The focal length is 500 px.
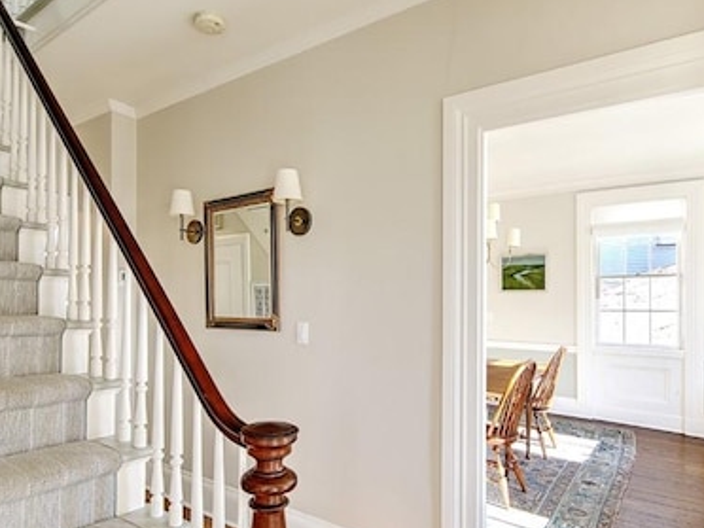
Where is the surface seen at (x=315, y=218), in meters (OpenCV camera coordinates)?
(-0.19, -0.22, 2.50)

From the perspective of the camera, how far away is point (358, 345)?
2.33 m

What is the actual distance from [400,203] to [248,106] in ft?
3.76

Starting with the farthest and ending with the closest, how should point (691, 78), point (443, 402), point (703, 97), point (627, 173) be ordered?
point (627, 173), point (703, 97), point (443, 402), point (691, 78)

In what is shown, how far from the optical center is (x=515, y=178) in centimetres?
527

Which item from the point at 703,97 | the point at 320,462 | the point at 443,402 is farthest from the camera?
the point at 703,97

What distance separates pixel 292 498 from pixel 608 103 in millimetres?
2269

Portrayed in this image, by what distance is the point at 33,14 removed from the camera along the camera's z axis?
2655 mm

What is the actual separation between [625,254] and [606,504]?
285 cm

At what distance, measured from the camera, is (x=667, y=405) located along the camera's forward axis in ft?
15.4

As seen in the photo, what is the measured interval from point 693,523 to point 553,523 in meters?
0.79

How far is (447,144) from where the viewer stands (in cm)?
208

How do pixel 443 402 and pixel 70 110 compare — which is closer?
pixel 443 402

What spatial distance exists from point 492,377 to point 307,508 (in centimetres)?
195

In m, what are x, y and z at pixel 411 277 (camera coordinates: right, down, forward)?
(0.25, 0.07, 2.18)

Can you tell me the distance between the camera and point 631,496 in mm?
3158

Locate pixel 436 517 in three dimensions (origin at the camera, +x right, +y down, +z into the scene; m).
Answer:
(0.35, 1.08, 2.04)

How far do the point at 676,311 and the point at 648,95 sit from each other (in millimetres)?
3871

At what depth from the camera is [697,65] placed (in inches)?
64.4

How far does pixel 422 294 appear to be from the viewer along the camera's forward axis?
214 centimetres

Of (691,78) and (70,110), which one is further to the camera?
(70,110)

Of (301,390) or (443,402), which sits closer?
(443,402)

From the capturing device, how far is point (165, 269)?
128 inches
